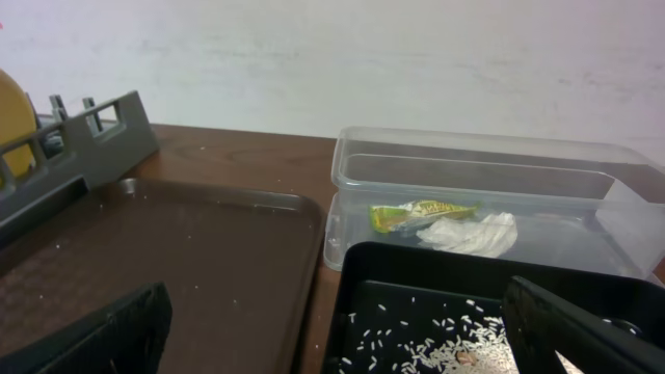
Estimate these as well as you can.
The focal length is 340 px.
Q1. Would a 20 inches advance of the TCP along its approach vector fall short of the black tray located at column 391, row 273? Yes or no?
A1. No

Q2. how far till the fingertips are even with the dark brown serving tray located at column 224, row 242
Don't use digits.
A2. Nine inches

Q3. Which direction and how far sideways to align the fingertips with the dark brown serving tray located at column 224, row 242? Don't use digits.
A3. Four inches to the left

